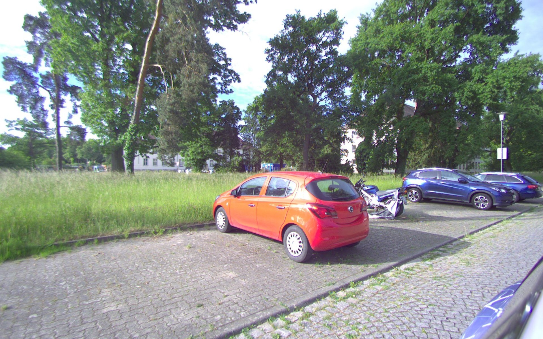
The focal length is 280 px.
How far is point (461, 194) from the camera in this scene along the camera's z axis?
11718 millimetres

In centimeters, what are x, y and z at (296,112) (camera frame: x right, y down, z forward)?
(257, -469, 2544)

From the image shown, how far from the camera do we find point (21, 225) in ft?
18.1

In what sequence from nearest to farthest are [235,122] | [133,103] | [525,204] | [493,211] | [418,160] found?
[493,211]
[525,204]
[133,103]
[418,160]
[235,122]

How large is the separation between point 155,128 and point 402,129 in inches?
994

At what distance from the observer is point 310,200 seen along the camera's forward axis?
4.66 m

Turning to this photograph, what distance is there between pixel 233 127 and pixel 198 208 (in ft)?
155

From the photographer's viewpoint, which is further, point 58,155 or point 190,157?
point 190,157

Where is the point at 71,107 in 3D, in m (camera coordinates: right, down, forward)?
(-26.79, -7.77, 38.40)

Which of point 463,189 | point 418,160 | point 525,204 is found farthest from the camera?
point 418,160

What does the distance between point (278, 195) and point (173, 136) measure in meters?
18.3

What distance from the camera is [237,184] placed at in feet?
20.9

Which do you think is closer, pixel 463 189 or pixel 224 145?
pixel 463 189

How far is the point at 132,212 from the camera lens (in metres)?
6.90

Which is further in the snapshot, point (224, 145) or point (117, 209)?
point (224, 145)

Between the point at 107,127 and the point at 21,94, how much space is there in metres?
19.4

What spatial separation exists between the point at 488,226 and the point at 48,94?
148ft

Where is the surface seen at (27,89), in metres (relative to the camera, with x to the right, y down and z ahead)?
(-31.55, -9.76, 36.88)

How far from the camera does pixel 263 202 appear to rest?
5.46 meters

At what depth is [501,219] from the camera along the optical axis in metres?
8.70

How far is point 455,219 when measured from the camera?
8684mm

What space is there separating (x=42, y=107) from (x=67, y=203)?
41045 millimetres

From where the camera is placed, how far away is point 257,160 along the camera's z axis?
51.6 metres
